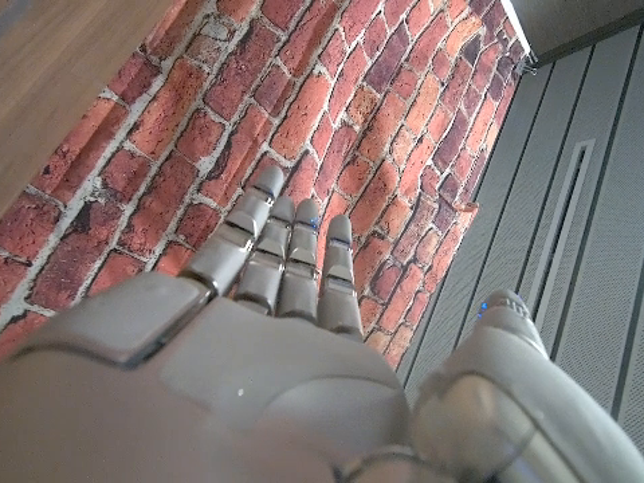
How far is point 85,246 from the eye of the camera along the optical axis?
518 millimetres

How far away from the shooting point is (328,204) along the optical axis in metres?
0.73

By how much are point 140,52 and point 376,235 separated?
1.934 ft

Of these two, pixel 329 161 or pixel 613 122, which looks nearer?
pixel 329 161

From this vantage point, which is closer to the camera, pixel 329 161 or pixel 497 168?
pixel 329 161

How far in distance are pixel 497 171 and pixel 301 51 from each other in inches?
61.41

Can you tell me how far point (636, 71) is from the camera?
1466 mm

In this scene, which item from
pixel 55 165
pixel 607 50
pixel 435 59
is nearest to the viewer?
pixel 55 165

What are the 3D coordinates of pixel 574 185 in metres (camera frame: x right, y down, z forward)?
(1.195, -0.240, 1.413)

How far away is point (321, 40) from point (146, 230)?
499mm

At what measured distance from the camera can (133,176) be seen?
54.7cm

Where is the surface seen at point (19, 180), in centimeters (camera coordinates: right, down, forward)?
(-42.1, -7.8, 42.0)

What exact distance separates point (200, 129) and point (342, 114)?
0.33 meters

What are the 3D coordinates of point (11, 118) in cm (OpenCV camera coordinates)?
(-33.0, -12.0, 32.2)

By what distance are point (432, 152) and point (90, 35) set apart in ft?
2.47

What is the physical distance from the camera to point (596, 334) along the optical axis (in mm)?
1091

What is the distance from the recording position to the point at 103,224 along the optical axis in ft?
1.74

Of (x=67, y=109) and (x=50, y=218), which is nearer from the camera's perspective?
(x=67, y=109)

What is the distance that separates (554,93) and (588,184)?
0.68 meters

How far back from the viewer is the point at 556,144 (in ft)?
5.22

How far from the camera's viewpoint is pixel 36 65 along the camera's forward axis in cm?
30.9

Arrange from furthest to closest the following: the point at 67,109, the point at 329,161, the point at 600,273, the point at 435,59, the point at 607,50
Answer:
the point at 607,50 > the point at 600,273 > the point at 435,59 > the point at 329,161 > the point at 67,109

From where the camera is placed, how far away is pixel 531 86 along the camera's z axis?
186.5 centimetres
